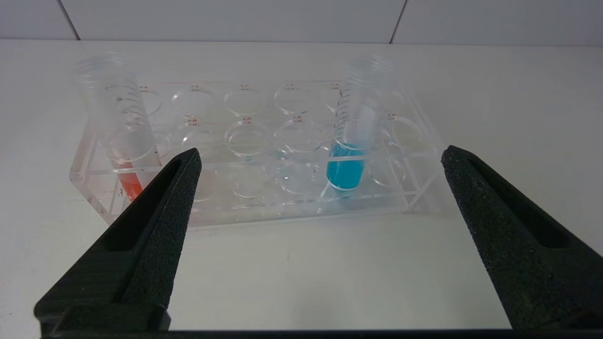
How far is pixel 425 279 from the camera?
0.237 meters

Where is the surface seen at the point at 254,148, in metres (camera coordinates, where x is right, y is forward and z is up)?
(-0.042, 0.291, 0.018)

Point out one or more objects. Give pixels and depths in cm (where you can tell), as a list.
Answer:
- clear tube rack [282,207]
- red-tipped tube [123,150]: 18.0 cm

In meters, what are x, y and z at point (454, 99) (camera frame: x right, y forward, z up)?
(0.194, 0.377, 0.085)

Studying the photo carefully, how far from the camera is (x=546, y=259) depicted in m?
0.069

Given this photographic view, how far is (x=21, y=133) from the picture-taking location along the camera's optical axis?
0.904 feet

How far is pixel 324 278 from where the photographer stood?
9.04 inches

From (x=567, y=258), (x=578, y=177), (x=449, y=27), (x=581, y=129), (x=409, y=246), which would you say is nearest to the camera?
(x=567, y=258)

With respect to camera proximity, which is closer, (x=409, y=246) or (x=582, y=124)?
(x=409, y=246)

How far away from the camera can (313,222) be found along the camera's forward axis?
0.256 metres

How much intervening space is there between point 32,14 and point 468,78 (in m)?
0.530

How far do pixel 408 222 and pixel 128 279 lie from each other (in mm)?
242

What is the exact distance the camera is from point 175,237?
0.091m

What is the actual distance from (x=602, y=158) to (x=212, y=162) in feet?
1.410

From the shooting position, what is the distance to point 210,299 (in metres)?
0.213

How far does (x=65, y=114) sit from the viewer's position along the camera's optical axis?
295mm

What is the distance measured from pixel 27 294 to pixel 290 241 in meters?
0.183

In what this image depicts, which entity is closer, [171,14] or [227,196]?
[227,196]
